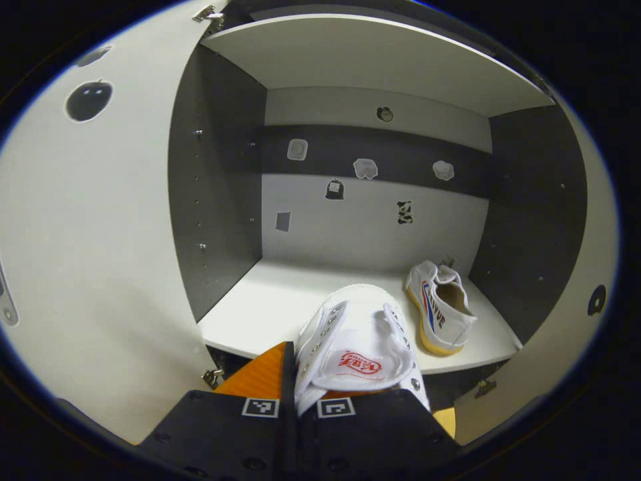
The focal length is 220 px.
How far does pixel (154,327) sit from the shelf seen at (459,360), in cm?
35.0
Compared with pixel (463,145), is the shelf seen at (459,360) farther from the camera? Yes or no?
no
Pixel (360,331) from pixel (212,335), distance, in cm?
20.0
